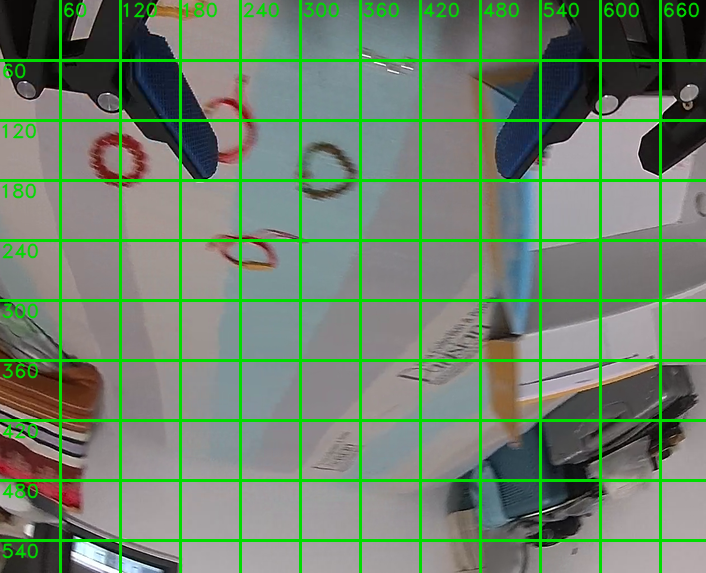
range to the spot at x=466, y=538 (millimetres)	937
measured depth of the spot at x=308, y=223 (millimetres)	371
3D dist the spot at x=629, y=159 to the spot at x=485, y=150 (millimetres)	194
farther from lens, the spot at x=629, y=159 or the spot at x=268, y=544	spot at x=268, y=544
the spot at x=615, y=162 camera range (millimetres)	289
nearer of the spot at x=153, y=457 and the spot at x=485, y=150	spot at x=485, y=150
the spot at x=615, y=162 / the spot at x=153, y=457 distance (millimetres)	1363
